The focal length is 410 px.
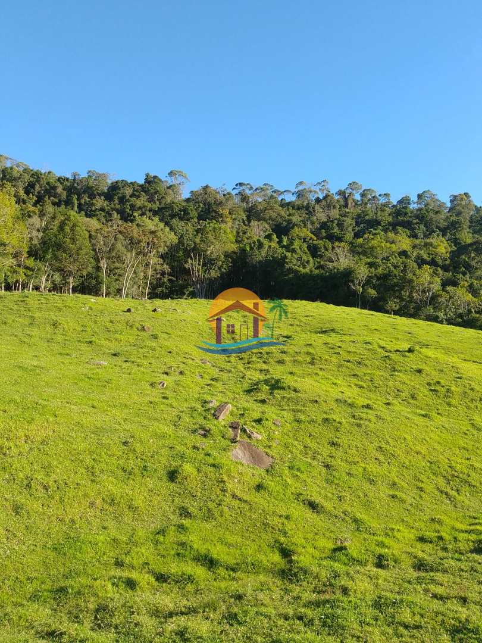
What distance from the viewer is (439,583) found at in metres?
9.59

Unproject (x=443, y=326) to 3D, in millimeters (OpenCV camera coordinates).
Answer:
(22723, 567, 45688)

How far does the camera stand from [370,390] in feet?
80.8

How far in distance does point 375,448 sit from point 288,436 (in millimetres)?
3841

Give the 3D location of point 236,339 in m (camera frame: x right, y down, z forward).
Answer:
(-0.38, 1.55, 34.84)

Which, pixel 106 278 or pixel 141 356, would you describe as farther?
pixel 106 278

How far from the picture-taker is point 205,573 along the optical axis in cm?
1002

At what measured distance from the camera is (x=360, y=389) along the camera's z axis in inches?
971

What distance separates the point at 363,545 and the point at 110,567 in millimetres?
6937

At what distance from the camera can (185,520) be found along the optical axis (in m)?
11.8

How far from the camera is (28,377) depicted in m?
19.3

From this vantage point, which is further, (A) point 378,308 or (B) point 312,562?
(A) point 378,308

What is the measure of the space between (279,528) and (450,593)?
4.56 meters

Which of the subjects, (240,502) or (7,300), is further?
(7,300)

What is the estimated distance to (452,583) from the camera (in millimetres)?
9648

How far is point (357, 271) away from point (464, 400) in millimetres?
43608

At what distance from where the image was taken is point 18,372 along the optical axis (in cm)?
1970

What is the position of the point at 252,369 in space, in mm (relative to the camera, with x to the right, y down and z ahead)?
(772, 3188, 27109)

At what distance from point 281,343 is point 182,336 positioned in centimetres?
815

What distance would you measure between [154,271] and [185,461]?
214ft

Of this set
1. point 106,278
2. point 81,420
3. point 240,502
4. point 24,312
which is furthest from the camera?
point 106,278

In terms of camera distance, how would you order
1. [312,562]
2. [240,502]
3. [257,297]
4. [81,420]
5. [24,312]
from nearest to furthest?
[312,562] → [240,502] → [81,420] → [24,312] → [257,297]

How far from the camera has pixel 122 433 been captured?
15227 millimetres
